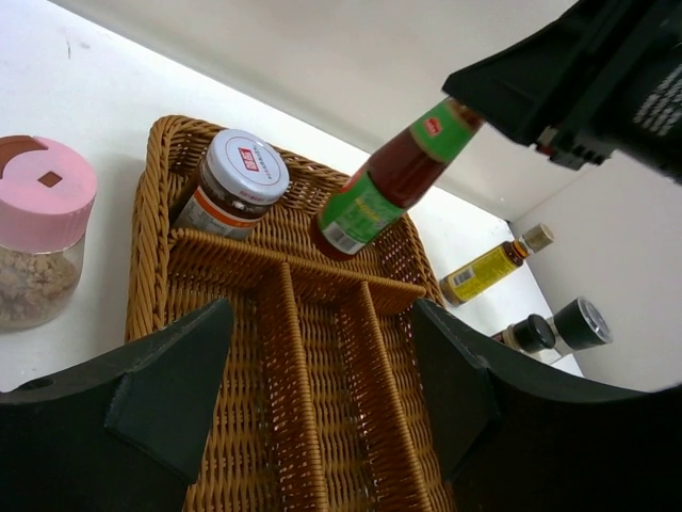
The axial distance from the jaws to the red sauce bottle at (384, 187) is 15.6cm.
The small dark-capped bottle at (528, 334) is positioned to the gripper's right.
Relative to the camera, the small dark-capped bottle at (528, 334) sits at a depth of 44.5cm.
